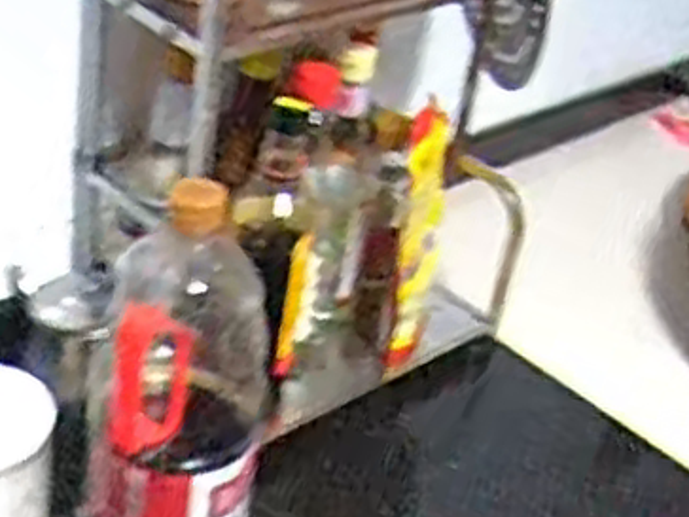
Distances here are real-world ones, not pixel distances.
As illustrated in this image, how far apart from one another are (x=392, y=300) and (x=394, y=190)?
0.126 m

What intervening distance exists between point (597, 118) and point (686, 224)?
0.357 m

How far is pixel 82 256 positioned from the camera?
99.7cm

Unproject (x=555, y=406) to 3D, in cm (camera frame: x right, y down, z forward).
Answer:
(18.2, 12.8, 108.3)

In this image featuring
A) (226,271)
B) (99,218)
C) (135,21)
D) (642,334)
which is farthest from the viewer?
(642,334)

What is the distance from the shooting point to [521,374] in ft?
3.579

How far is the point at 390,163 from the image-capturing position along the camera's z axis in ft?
3.573

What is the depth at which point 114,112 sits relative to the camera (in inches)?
36.99

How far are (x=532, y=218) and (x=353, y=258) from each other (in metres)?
0.410

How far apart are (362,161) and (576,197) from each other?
0.451 meters

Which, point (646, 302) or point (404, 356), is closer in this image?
point (404, 356)

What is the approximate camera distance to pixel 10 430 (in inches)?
31.64

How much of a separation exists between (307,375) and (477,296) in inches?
8.57

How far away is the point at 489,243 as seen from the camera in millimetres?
1148

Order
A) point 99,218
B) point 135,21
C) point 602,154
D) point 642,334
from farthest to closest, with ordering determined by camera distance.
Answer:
point 602,154, point 642,334, point 99,218, point 135,21

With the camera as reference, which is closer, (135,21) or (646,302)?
(135,21)

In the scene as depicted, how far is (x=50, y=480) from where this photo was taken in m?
0.883

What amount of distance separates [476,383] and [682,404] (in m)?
0.172

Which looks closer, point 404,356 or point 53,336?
point 53,336

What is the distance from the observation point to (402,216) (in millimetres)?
1048

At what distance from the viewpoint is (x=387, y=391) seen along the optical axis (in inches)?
41.81

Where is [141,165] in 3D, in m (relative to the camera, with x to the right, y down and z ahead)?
(-0.162, -0.074, 0.964)

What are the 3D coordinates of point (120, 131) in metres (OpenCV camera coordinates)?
(-0.175, -0.099, 0.947)
